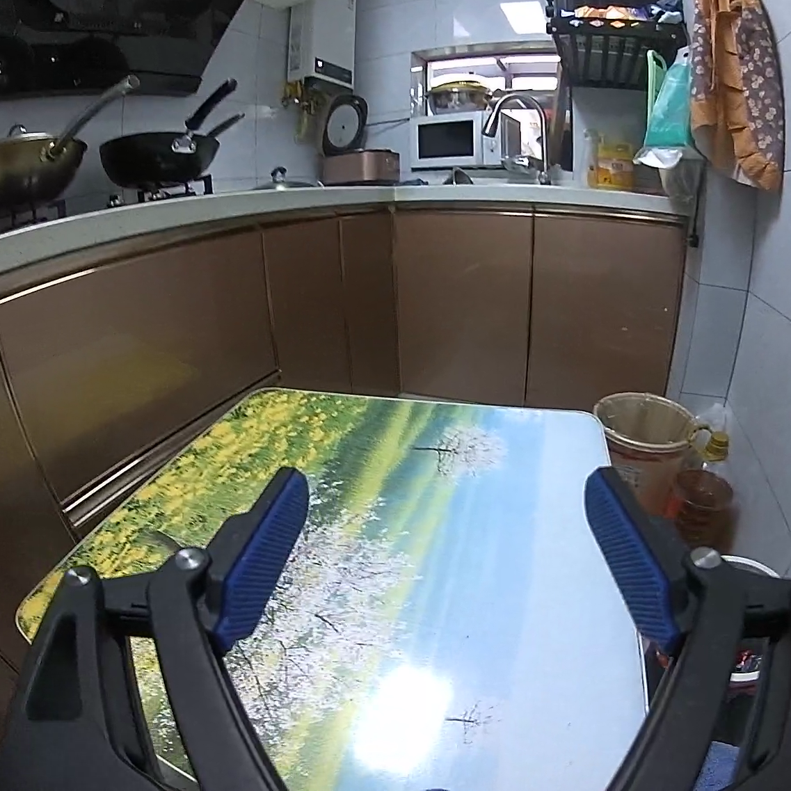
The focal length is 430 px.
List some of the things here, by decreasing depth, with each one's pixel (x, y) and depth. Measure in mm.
white microwave: [443, 141], 1680 mm
brown plastic bucket: [649, 437], 1059 mm
black plastic basket: [611, 53], 1043 mm
green plastic bag: [668, 131], 796 mm
black frying pan: [163, 158], 701 mm

